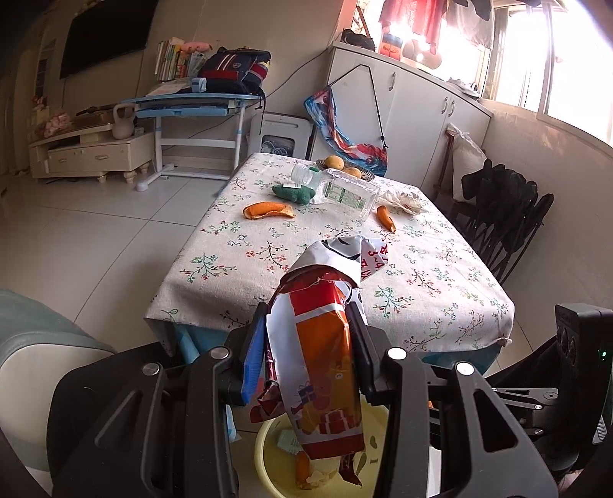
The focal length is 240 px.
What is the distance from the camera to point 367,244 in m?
0.142

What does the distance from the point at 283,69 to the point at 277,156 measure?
1089 mm

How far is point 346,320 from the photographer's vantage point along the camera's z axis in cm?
9.8

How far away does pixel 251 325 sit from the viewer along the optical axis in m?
0.097

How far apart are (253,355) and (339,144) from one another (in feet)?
4.413

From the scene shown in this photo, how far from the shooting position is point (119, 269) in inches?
27.47

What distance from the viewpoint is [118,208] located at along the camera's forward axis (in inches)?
38.84

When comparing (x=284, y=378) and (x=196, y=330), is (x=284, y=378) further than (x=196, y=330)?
No

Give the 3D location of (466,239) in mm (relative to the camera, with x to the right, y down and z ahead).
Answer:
(1001, -61, 1221)

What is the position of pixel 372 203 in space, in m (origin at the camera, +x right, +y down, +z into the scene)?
(0.110, -0.074, 0.371)

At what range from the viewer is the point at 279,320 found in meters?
0.102

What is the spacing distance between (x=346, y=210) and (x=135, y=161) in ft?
4.884

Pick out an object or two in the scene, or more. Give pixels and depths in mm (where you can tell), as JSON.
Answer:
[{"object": "crumpled flyer", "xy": [322, 368], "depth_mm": 85}, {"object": "yellow basin", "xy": [264, 441]}]

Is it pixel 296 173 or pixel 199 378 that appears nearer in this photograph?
pixel 199 378

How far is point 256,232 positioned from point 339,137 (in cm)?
114.7

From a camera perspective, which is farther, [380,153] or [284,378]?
[380,153]

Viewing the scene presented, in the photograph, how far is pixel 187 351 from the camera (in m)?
0.217

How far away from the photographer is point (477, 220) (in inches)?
42.76
